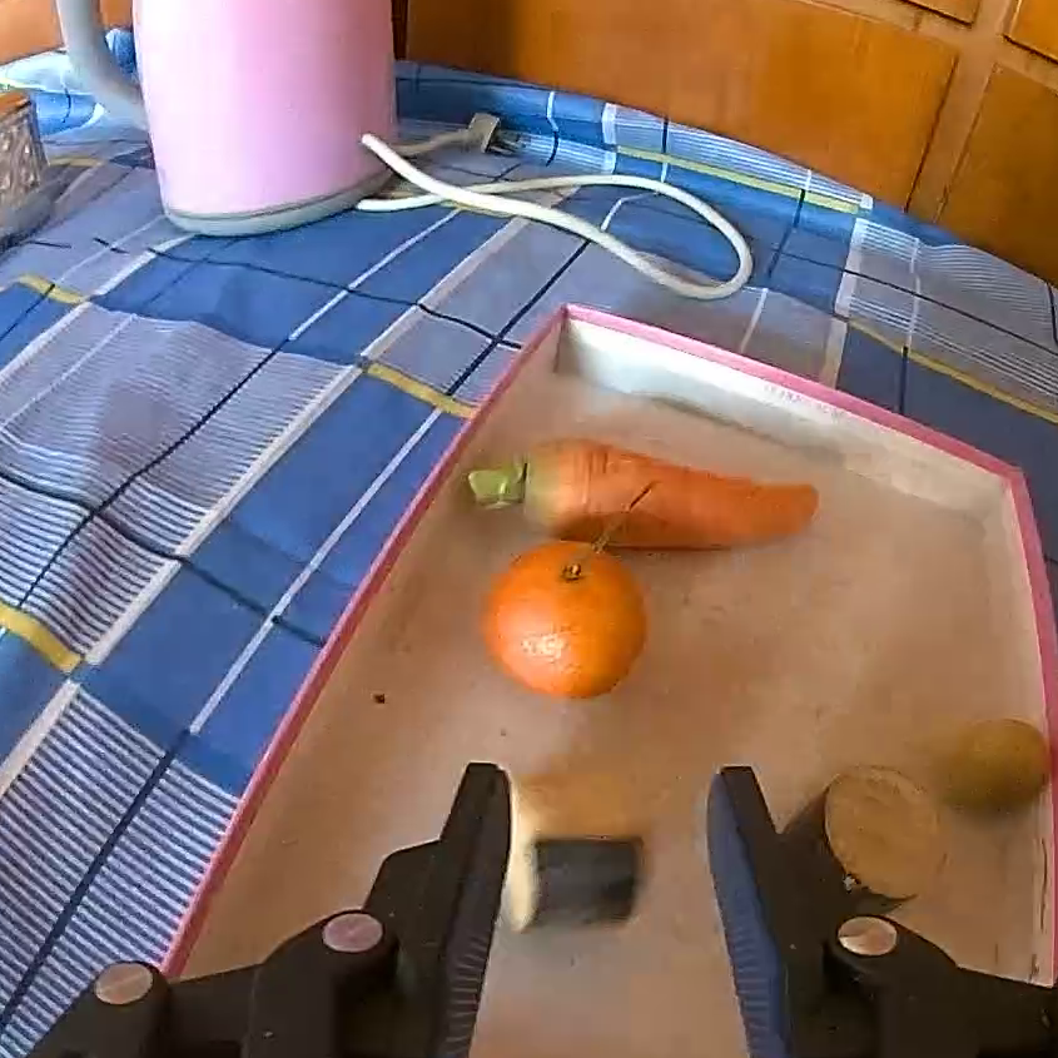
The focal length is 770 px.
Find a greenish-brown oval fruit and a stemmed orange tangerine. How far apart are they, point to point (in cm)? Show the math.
Greenish-brown oval fruit: at (991, 765), depth ≈ 18.3 cm
Stemmed orange tangerine: at (564, 621), depth ≈ 17.8 cm
Gap across the image ≈ 12.0 cm
Depth gap = 18.3 − 17.8 = 0.5 cm
Total distance = √(gap across the image² + depth gap²) = √(12.0² + 0.5²) = 12.0 cm
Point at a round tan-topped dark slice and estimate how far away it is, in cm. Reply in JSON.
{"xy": [880, 830], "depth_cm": 15.9}
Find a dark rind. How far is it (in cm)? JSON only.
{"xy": [576, 859], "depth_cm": 13.9}
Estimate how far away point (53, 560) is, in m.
0.199
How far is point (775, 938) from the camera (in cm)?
7.5
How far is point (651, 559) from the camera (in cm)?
23.3
